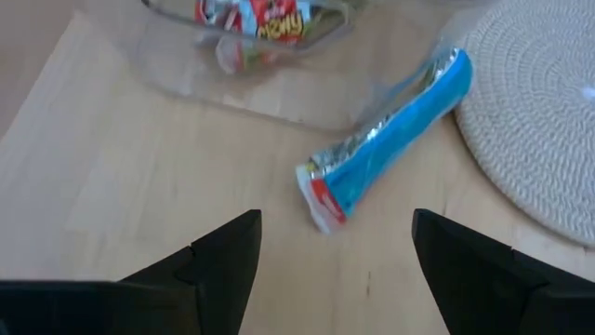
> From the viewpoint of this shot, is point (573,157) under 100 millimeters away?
Nope.
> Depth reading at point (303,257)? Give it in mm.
153 millimeters.
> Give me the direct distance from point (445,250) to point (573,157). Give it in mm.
175 millimeters.
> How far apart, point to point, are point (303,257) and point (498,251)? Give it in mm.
96 millimeters.
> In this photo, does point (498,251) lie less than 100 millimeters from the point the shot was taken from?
Yep.
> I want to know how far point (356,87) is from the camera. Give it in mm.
192 millimeters.
